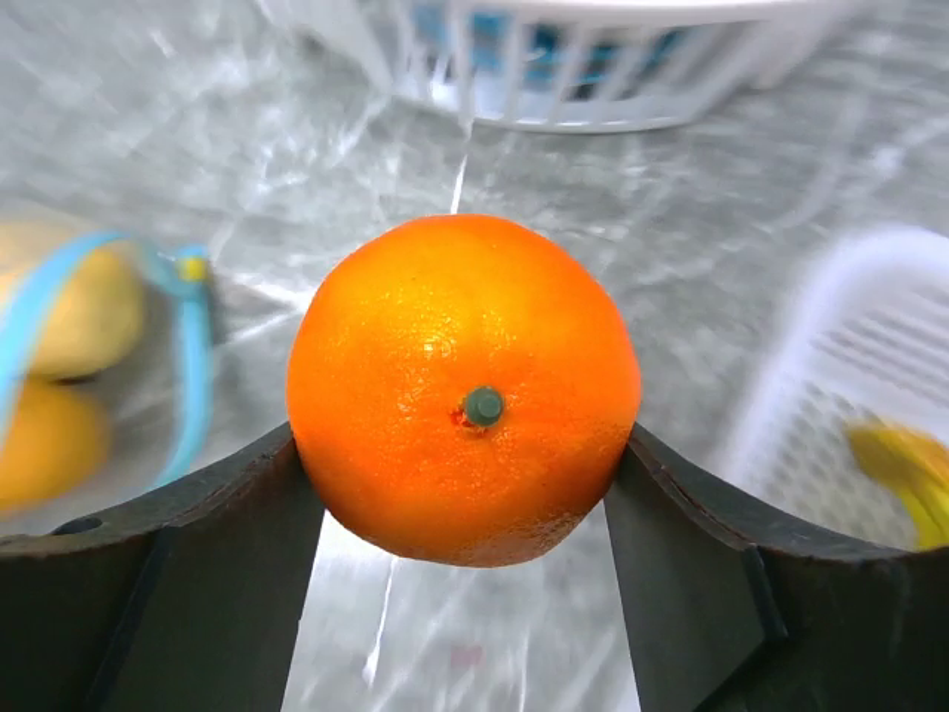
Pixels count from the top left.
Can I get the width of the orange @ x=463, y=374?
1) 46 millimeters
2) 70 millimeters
2)
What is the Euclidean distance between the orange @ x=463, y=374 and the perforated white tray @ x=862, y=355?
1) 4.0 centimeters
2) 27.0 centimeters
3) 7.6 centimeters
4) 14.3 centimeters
2)
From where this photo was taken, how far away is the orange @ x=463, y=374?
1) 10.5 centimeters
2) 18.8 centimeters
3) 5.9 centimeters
1)
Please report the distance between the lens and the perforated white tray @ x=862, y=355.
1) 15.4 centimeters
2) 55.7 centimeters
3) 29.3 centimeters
3)
